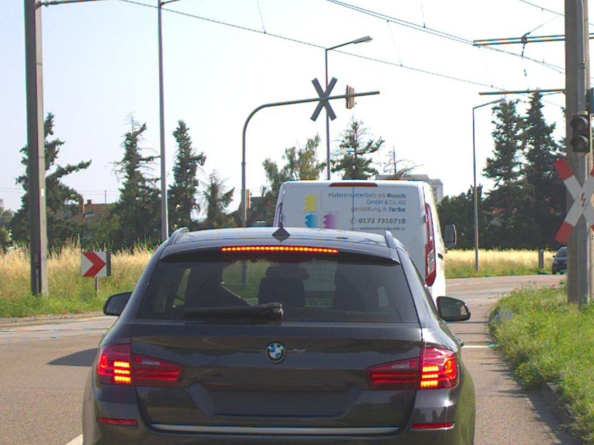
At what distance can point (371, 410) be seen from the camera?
9004mm

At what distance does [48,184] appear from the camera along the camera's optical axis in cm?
3988

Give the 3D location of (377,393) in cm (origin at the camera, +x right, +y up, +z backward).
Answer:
(35, -74, -908)

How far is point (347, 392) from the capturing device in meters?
9.00

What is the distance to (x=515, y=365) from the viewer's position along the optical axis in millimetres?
22190

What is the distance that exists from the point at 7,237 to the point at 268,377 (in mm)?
33848

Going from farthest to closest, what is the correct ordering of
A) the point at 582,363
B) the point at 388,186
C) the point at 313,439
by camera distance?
the point at 388,186 > the point at 582,363 > the point at 313,439

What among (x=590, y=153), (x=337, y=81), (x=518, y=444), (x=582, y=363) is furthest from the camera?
(x=337, y=81)

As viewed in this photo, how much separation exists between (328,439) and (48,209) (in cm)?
3112

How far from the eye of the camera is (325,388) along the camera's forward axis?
29.6 feet

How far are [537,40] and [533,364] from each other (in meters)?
41.3

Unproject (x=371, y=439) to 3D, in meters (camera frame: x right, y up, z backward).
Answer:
(0.32, -0.93, -9.02)

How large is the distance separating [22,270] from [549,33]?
25.0 metres

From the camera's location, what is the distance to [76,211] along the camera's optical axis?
1649 inches

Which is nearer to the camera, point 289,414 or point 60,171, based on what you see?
point 289,414

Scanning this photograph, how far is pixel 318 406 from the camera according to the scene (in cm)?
916

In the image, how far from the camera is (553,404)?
17.5 meters

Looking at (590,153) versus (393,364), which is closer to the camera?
(393,364)

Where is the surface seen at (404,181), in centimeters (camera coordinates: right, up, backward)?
(115, 43, -2240)

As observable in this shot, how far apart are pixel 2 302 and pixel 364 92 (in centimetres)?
2392

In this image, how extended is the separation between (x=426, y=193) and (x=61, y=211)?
18.4 metres

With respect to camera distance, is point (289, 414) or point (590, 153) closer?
point (289, 414)

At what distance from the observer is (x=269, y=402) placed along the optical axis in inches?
356
